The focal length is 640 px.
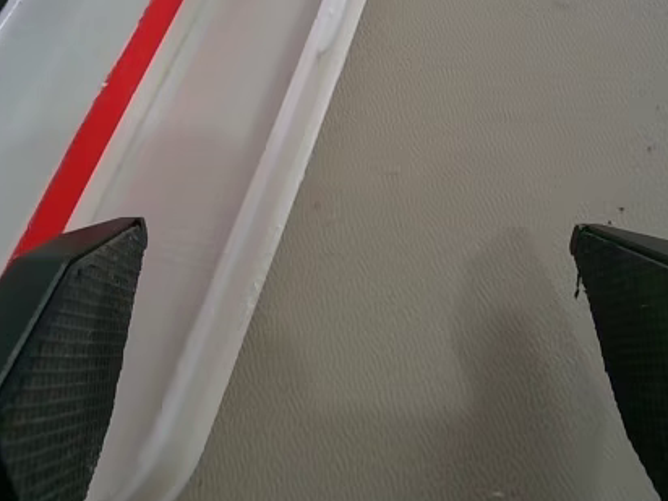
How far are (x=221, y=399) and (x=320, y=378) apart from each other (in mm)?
17

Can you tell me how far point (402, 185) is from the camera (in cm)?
12.6

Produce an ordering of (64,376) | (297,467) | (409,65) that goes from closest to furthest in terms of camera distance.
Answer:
(64,376) < (297,467) < (409,65)

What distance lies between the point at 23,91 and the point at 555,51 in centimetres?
11.8

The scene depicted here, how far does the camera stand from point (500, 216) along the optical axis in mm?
122

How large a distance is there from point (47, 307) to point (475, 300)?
7.4cm

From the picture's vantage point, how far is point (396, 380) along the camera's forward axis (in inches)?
4.38

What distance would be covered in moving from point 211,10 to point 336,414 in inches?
3.90

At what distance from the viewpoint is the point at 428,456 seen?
0.106 metres

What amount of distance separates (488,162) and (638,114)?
1.30 inches

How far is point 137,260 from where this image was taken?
0.315 ft

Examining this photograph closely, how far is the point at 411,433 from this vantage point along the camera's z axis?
0.353 ft

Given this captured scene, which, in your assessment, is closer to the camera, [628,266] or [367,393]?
[628,266]

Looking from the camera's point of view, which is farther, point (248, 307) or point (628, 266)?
point (248, 307)

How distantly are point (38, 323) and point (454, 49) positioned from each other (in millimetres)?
107

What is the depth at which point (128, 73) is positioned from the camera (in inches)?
5.43

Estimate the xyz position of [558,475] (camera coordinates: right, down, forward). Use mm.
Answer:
(35, 35, 103)

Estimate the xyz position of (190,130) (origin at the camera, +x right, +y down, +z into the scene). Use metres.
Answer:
(-0.031, -0.026, 0.136)

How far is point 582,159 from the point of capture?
126 mm

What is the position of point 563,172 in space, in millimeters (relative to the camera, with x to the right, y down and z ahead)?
(44, -15, 125)

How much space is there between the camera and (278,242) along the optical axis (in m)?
0.122

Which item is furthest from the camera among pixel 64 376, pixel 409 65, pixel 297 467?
pixel 409 65

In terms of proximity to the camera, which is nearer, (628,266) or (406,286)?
(628,266)
